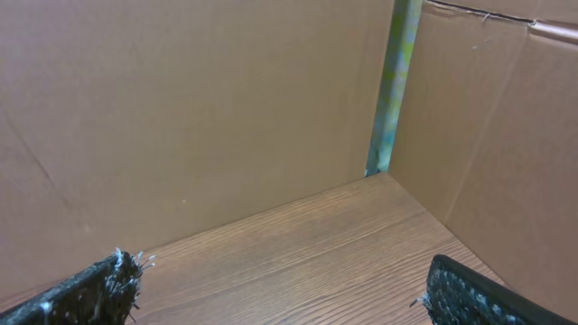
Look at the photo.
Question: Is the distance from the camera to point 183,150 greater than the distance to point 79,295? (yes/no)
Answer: yes

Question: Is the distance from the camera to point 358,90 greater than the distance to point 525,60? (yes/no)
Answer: yes

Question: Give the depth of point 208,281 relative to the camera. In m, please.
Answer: Maybe 0.610m.

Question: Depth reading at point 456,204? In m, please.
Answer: 0.637m, roughly.

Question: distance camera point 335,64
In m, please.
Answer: Close to 0.599m.

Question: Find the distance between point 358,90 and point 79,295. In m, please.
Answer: About 0.656m.

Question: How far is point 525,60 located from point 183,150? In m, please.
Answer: Just about 0.592m.

